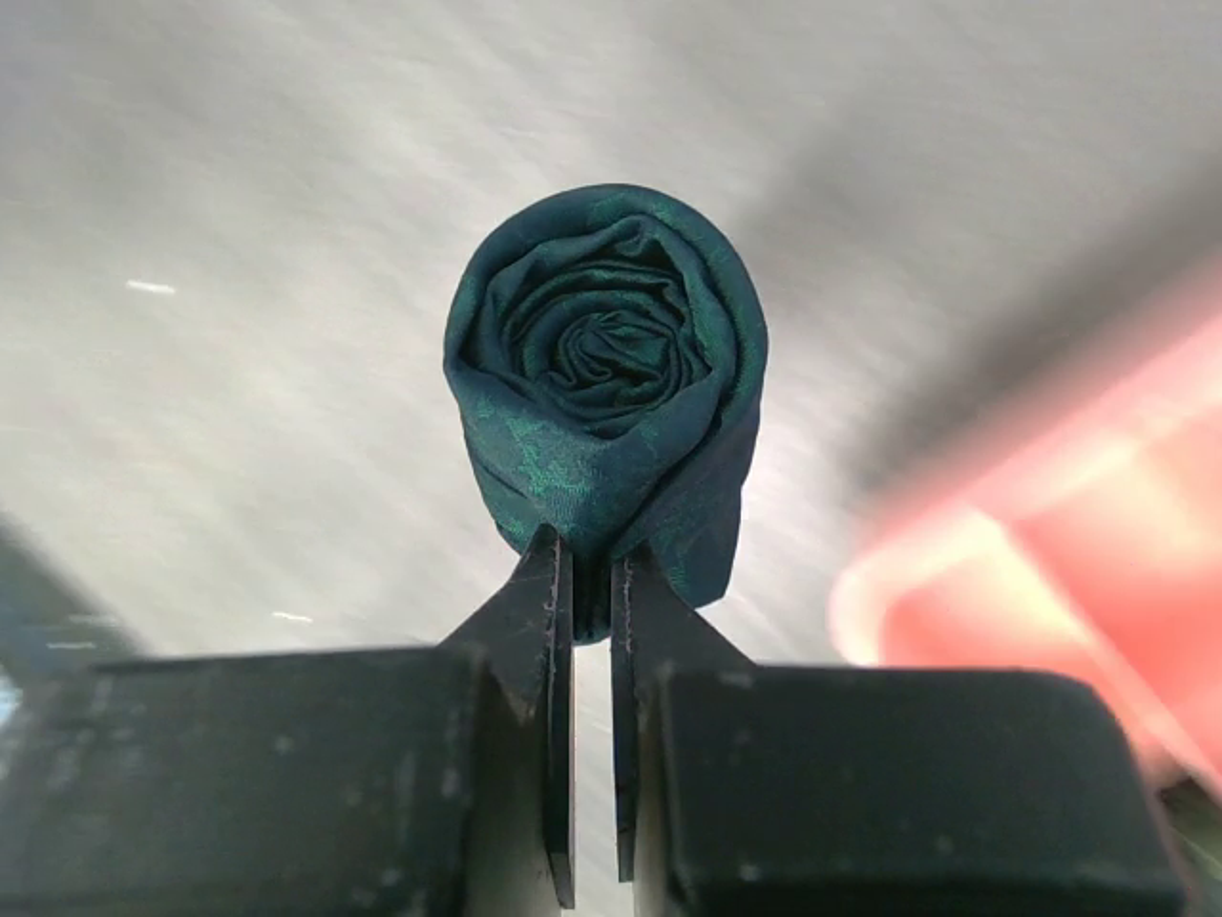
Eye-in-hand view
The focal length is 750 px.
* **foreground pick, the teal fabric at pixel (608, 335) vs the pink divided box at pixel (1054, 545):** the teal fabric
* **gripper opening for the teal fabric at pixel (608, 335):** 5.7 cm
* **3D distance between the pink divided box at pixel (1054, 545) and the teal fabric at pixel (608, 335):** 25.5 cm
